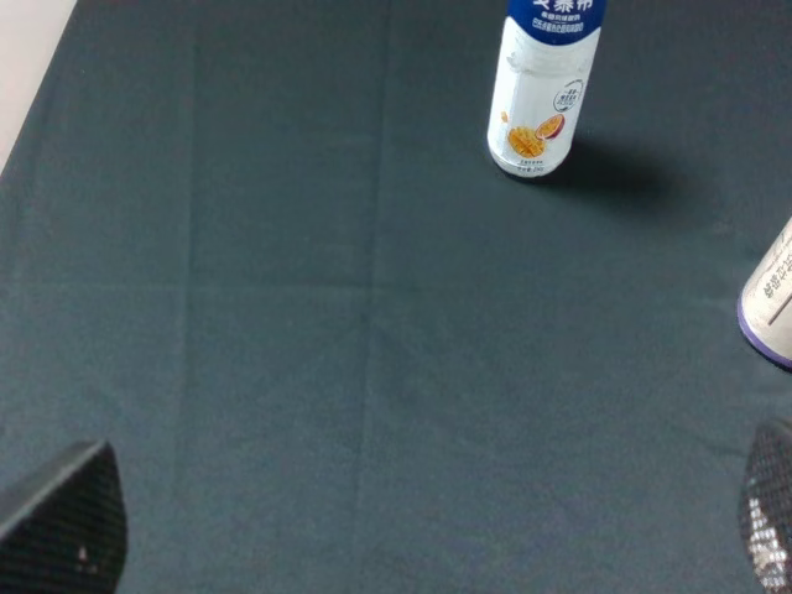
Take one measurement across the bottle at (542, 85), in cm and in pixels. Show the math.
Real size ≈ 4.9 cm
Edge pixels: (496, 78), (585, 92)
Size in pixels = √((585 - 496)² + (92 - 78)²) = 90 px
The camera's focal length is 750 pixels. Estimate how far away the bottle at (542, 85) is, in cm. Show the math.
Depth = focal length × real size / size in pixels = 750 × 4.9 / 90 = 40.8 cm
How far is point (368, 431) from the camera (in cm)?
36.7
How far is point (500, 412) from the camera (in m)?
0.37
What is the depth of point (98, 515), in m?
0.10
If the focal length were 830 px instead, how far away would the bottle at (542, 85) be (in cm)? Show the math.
Depth = focal length × real size / size in pixels = 830 × 4.9 / 90 = 45.2 cm
